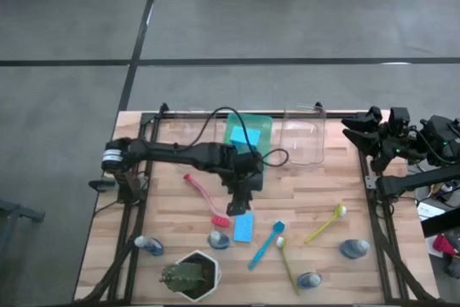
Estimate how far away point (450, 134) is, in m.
0.549
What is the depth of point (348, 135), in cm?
62.1
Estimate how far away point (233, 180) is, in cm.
76.6
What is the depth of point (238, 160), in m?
0.714
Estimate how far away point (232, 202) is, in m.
0.776
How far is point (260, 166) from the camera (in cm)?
72.9
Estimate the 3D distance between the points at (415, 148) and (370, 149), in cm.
11.1
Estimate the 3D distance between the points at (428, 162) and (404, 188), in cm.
24.6
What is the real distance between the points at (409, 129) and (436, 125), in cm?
5.0
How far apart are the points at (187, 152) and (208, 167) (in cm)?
6.4
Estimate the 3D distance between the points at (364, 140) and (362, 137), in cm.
1.1
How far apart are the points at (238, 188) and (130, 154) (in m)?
0.306
